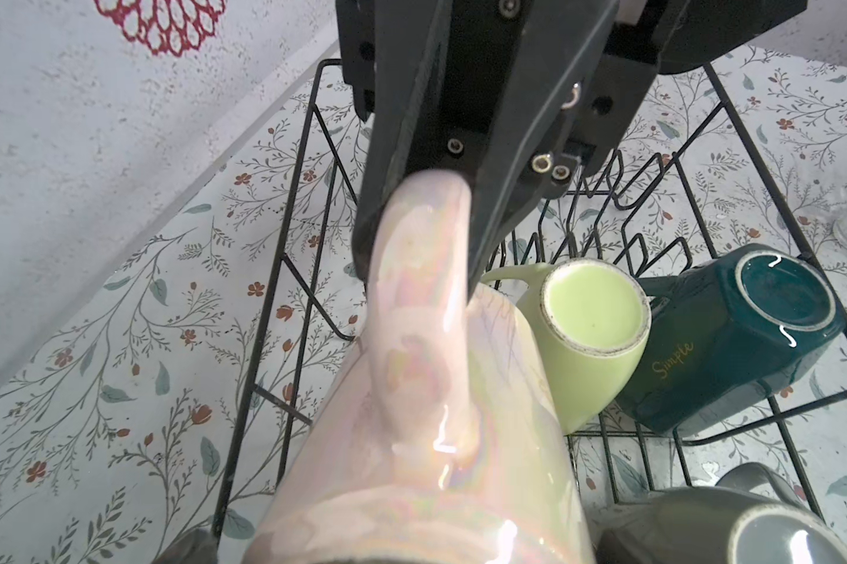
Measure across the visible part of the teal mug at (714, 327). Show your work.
True size ≈ 8.1 cm
Endpoints: (688, 270), (751, 405)
Apparent size = √((751 − 688)² + (405 − 270)²) = 149 px
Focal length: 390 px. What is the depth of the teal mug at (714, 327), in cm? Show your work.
Depth = focal length × true size / apparent size = 390 × 8.1 / 149 = 21.2 cm
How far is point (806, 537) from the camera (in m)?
0.160
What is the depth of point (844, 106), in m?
0.471
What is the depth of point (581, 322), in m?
0.207
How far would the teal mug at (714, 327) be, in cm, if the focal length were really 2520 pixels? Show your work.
Depth = focal length × true size / apparent size = 2520 × 8.1 / 149 = 137.0 cm
